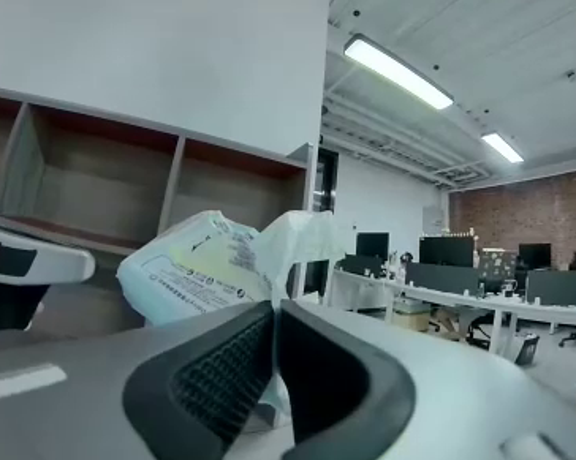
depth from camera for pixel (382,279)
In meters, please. 2.773
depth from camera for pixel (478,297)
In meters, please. 1.759
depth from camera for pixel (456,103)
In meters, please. 2.225
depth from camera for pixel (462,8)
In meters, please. 1.056
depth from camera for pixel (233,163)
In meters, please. 0.493
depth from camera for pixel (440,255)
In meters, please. 2.187
